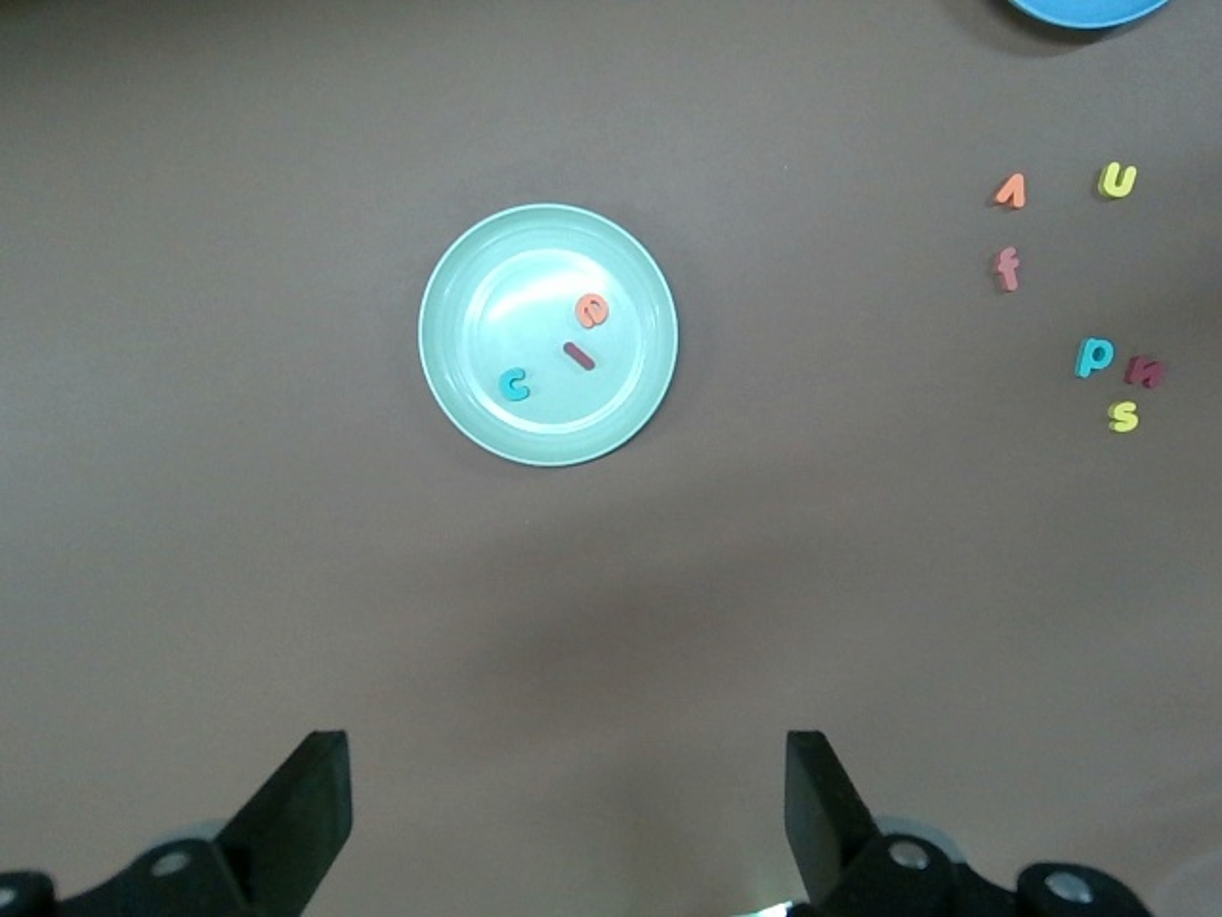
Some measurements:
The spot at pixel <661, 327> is 1.8 centimetres above the table.
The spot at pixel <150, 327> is 0.0 centimetres above the table.
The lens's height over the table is 59.9 centimetres.
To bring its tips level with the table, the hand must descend 44.6 centimetres.
